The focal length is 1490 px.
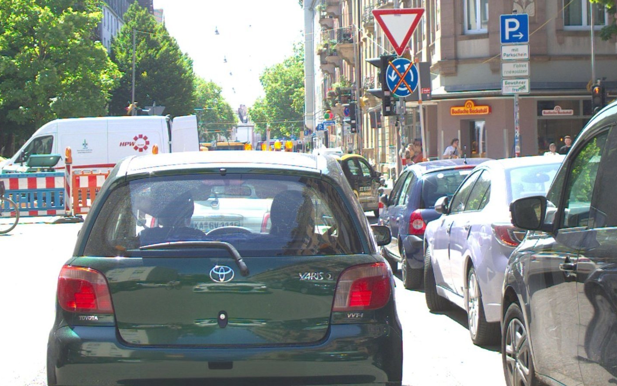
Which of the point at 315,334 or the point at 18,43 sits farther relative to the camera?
the point at 18,43

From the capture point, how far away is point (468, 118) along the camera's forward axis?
48945 mm

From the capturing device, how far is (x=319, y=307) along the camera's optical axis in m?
6.61

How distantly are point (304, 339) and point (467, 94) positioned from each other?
41517 millimetres

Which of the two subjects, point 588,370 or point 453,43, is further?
point 453,43

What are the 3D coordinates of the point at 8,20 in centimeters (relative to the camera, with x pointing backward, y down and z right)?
(-5453, -632, -1104)

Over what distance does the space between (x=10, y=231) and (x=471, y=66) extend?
2293 cm

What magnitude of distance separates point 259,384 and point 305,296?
17.0 inches

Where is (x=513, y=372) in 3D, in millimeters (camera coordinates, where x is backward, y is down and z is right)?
(-9036, 1072, 1235)

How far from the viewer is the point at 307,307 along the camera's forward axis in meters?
6.54

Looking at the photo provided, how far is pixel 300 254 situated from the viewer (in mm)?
6791

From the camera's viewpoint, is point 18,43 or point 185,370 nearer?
point 185,370

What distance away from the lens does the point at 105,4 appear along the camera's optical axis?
2442 inches

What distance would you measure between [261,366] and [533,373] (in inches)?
108

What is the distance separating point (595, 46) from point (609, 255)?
42220 millimetres

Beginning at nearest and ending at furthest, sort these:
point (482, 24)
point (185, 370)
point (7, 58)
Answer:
point (185, 370)
point (482, 24)
point (7, 58)

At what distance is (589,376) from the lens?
7211 millimetres

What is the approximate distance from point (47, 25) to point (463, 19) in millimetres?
14942

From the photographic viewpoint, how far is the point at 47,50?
5493 centimetres

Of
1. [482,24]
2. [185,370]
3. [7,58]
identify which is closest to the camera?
[185,370]

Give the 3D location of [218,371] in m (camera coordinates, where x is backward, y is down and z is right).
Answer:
(-6.49, 0.77, -0.39)

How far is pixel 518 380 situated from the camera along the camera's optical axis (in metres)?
8.99

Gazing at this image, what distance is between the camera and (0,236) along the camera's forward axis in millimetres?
28634
